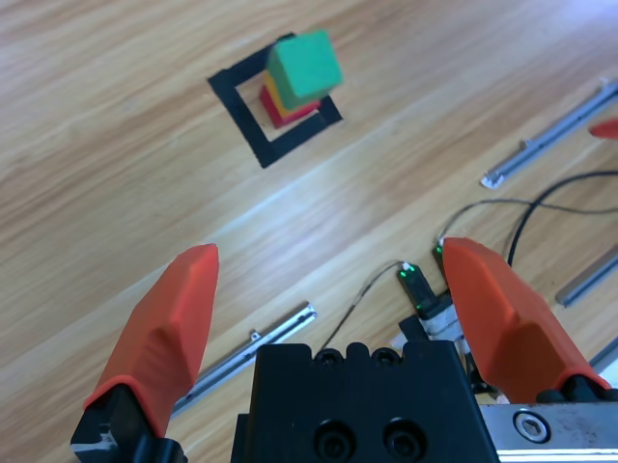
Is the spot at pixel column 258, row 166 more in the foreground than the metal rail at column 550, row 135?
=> Yes.
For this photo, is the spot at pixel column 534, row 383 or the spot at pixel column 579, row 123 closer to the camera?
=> The spot at pixel column 534, row 383 is nearer the lens.
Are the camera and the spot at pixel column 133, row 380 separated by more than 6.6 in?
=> No.
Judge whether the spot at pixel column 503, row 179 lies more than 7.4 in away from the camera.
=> Yes.
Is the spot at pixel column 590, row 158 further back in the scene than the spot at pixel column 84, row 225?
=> Yes.
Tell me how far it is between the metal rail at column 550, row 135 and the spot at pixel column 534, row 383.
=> Somewhere around 18.4 in.
